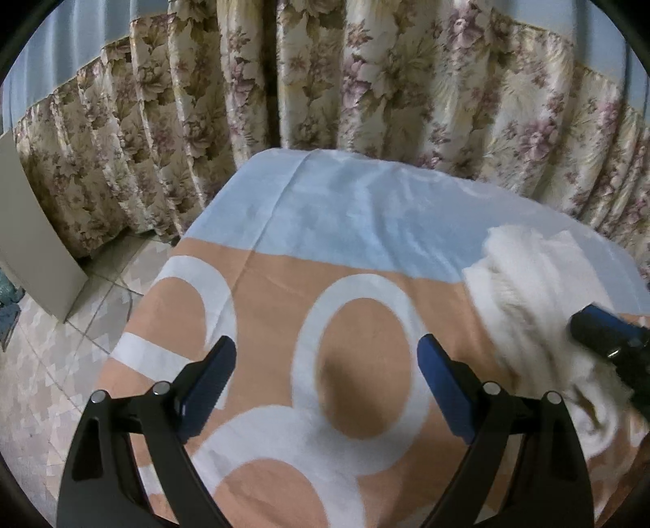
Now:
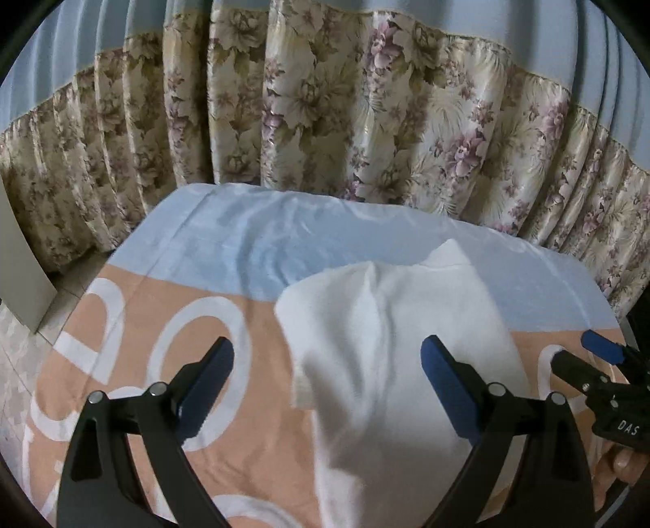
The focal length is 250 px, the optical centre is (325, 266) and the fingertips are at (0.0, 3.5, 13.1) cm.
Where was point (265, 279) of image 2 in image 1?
[413, 253]
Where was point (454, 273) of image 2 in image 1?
[573, 251]
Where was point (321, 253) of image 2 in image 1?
[452, 228]
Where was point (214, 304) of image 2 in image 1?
[367, 283]
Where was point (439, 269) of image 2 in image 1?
[565, 246]
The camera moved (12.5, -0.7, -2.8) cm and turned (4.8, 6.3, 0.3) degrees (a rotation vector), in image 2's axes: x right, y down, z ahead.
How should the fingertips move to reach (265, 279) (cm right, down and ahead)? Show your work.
Match in image 1: (413, 253)
Lens distortion: small
Corrected for the turn = (413, 253) rotated by (-4.8, -6.3, -0.3) degrees = (383, 274)
Parallax in x = 383 - 265 = 118 px
Pixels from centre = 383 - 325 = 58 px
Depth = (focal length * move right - pixels from centre * move ahead) / parallax = (250 * 12.5 - 58 * (-2.8)) / 118 = (3125 - (-162.4)) / 118 = 3287.4 / 118 = 27.9 cm
Right of the camera = (x - centre x) * depth / focal length = (265 - 325) * 27.9 / 250 = -6.7 cm
Down from the camera = (y - centre y) * depth / focal length = (279 - 266) * 27.9 / 250 = 1.5 cm
From the fingertips = (right, down, depth) - fingertips = (-6.7, 1.5, 27.9) - (0.0, 3.5, 13.1) = (-6.7, -2.0, 14.8) cm
Would the fingertips close on that exact spot? no
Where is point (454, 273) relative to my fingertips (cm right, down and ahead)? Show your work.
Match in image 1: (573, 251)
Lens distortion: too large to triangulate
Depth by eye ~ 24.1 cm
Right of the camera ~ 13.7 cm
Down from the camera ~ 0.8 cm
From the fingertips = (right, down, depth) - fingertips = (13.7, 0.8, 24.1) - (0.0, 3.5, 13.1) = (13.7, -2.7, 11.0) cm
Would the fingertips close on that exact spot? no
